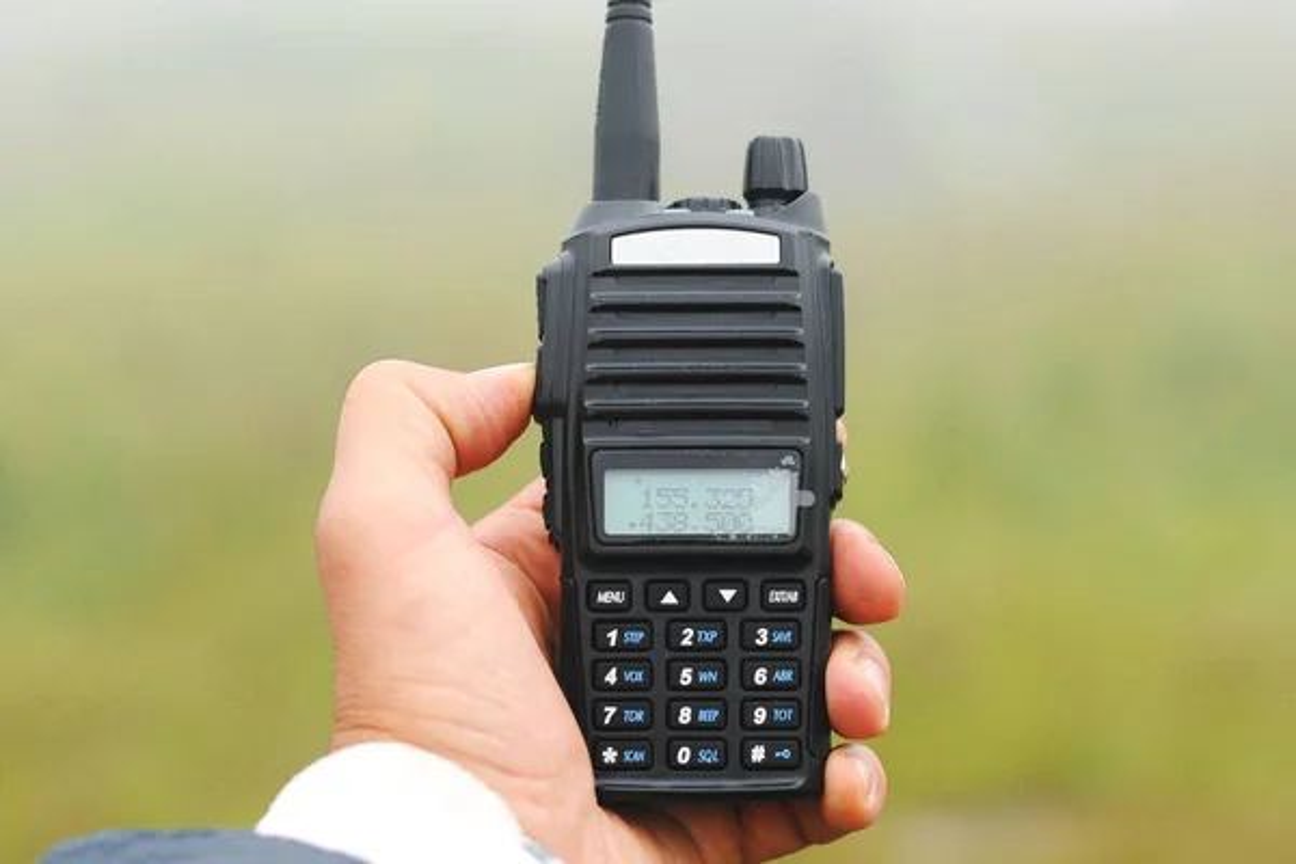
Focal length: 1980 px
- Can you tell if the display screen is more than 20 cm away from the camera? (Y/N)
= Y
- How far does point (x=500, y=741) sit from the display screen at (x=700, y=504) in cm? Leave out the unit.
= 5.8
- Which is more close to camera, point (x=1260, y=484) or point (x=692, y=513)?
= point (x=692, y=513)
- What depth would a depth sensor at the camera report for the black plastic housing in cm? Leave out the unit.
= 37.4
